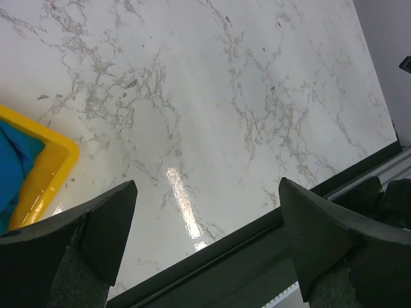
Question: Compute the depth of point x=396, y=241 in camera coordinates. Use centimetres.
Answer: Approximately 6.5 cm.

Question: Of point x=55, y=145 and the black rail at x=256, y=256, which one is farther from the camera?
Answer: The black rail at x=256, y=256.

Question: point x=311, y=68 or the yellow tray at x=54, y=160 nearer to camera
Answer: The yellow tray at x=54, y=160.

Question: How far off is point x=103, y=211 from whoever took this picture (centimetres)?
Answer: Approximately 10.3 cm.

